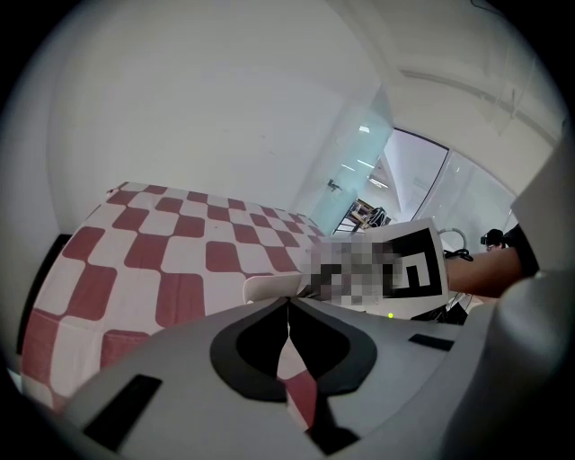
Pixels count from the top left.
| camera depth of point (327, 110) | 949 mm. |
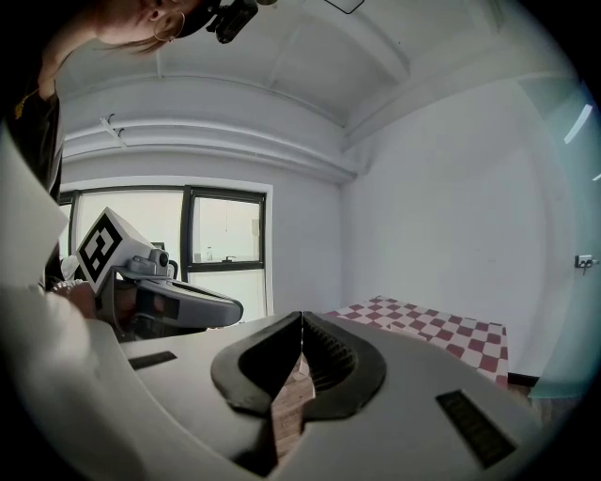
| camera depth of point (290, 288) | 1587 mm. |
